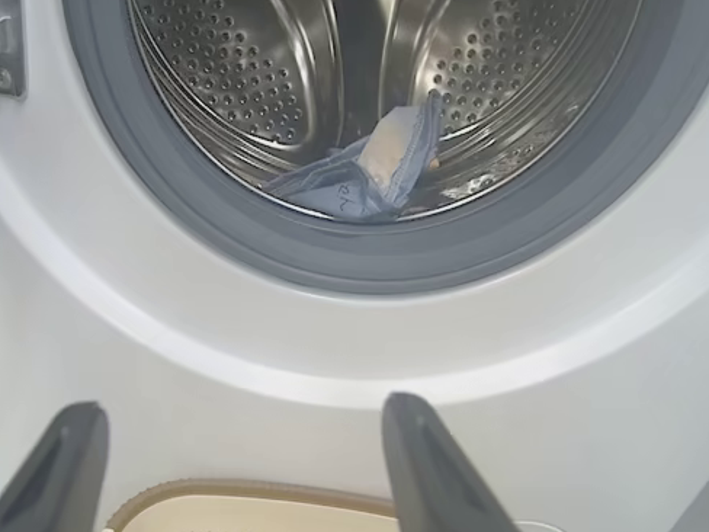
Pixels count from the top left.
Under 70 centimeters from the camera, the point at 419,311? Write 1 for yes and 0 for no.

1

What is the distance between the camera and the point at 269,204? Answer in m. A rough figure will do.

Estimated at 0.46 meters.

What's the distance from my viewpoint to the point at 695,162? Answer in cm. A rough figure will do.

The camera is 42 centimeters from the point at 695,162.

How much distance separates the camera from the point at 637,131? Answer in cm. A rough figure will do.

Depth: 41 centimeters.

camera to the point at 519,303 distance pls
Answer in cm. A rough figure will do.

46 centimeters or so.

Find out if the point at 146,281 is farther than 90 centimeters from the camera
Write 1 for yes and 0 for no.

0

